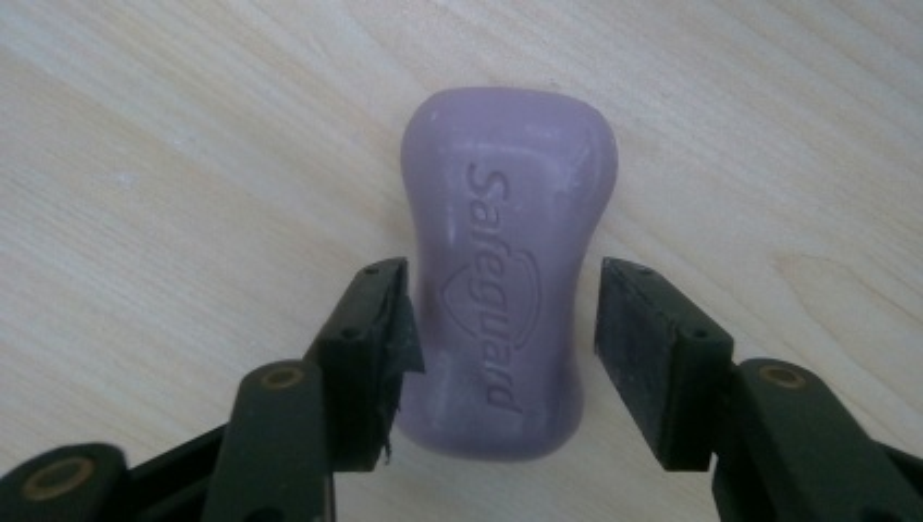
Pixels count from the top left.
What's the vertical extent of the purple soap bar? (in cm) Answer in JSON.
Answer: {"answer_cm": 3.1}
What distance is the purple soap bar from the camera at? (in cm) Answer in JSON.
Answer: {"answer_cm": 10.7}
